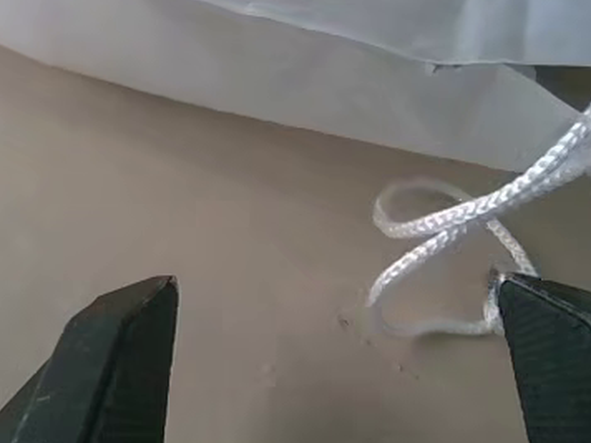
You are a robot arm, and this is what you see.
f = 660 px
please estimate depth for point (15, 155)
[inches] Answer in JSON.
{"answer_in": 5.8}
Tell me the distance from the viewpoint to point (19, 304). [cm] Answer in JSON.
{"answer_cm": 12.2}
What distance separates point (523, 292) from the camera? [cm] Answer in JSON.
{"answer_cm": 9.8}
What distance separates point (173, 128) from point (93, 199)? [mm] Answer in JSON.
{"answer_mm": 26}
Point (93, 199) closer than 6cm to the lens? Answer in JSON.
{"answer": false}
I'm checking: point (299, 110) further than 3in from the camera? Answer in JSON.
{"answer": true}
